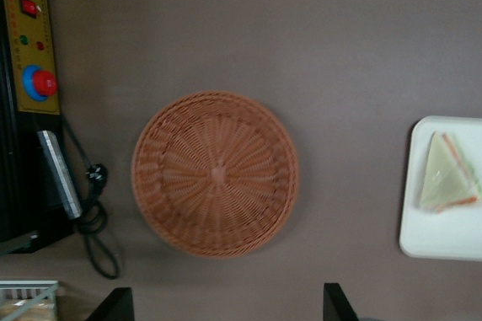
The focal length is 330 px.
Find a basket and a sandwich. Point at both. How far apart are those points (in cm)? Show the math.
Basket: pixel (214, 168), depth ≈ 61.3 cm
Sandwich: pixel (452, 184), depth ≈ 61.7 cm
Difference in the image plane ≈ 45.1 cm
Depth difference = 61.7 - 61.3 = 0.4 cm
Straight-line distance = √(difference in the image plane² + depth difference²) = √(45.1² + 0.4²) = 45.1 cm
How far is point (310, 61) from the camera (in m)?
0.597
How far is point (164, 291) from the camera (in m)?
0.659
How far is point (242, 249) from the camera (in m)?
0.589
